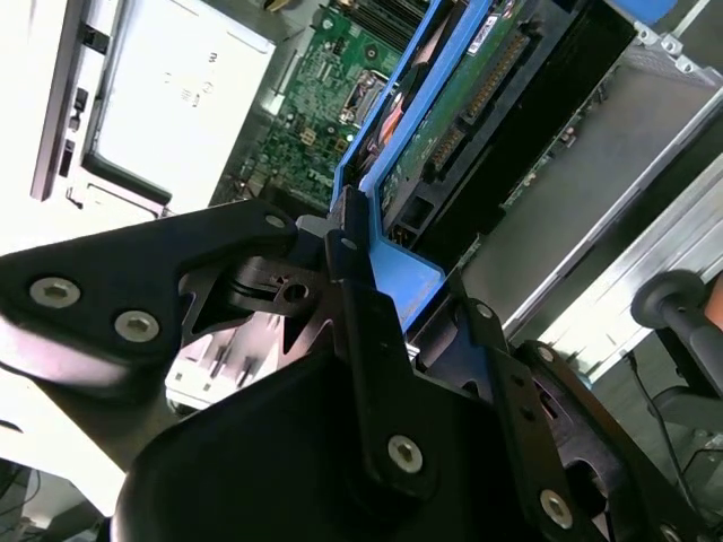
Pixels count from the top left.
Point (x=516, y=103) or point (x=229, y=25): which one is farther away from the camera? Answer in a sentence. Of the two, point (x=516, y=103) and point (x=229, y=25), the farther is point (x=229, y=25).
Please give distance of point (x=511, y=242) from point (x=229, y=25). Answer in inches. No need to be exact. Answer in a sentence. From point (x=511, y=242) to point (x=229, y=25) it is 12 inches.
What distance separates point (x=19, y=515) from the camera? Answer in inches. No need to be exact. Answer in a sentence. Seen from the camera, point (x=19, y=515) lies at a depth of 77 inches.
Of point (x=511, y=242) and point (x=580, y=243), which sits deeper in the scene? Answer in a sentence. From the camera's viewpoint, the farther of point (x=511, y=242) and point (x=580, y=243) is point (x=511, y=242).
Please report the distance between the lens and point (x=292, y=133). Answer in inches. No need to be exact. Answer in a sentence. The camera is separated from point (x=292, y=133) by 16 inches.
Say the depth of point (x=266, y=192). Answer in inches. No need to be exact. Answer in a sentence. The z-distance from the camera to point (x=266, y=192) is 17 inches.
